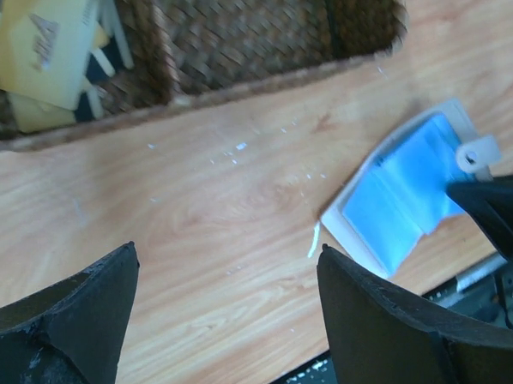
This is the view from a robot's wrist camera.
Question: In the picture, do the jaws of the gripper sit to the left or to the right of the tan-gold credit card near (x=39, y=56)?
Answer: right

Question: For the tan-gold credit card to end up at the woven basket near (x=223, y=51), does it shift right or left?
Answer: right

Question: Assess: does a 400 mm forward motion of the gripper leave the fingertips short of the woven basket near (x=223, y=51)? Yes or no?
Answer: No

